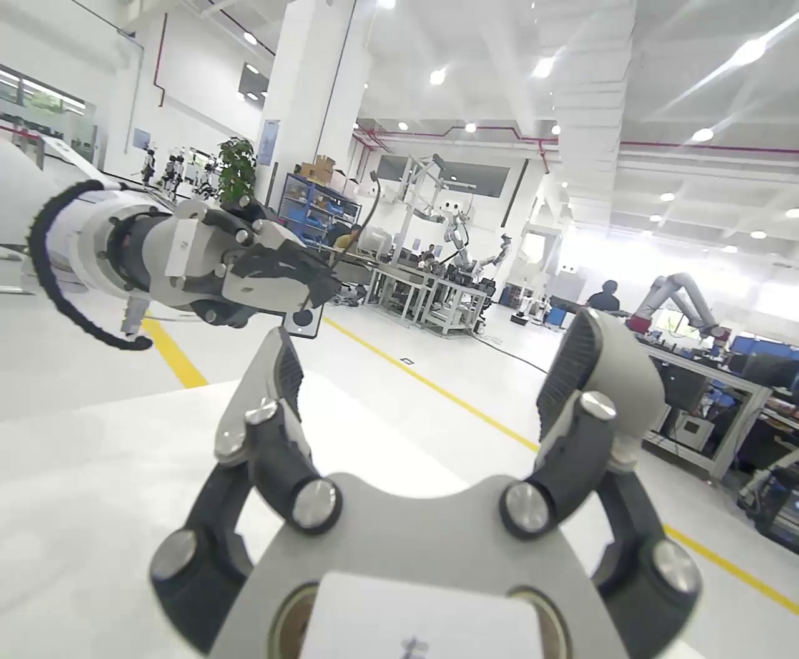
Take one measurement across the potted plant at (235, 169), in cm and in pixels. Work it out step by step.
Real span ≈ 50.2 cm
Opposite edges: (222, 169), (255, 170)
Span in the image = √((255 − 222)² + (170 − 169)²) = 33 px
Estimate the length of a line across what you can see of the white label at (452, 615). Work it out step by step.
Real span ≈ 3.2 cm
Opposite edges: (311, 615), (536, 615)
Span in the image = 536 − 311 = 225 px
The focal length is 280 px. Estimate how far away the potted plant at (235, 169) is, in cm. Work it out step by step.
Distance = focal length × real span / span in the image = 280 × 50.2 / 33 = 425.9 cm
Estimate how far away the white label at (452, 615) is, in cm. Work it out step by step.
Distance = focal length × real span / span in the image = 280 × 3.2 / 225 = 4.0 cm
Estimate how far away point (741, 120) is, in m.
3.88
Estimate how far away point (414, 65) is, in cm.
542.3
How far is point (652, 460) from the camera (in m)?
2.37
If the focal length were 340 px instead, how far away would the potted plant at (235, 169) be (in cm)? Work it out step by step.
Distance = focal length × real span / span in the image = 340 × 50.2 / 33 = 517.2 cm
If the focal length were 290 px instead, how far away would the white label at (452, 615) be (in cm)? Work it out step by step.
Distance = focal length × real span / span in the image = 290 × 3.2 / 225 = 4.1 cm
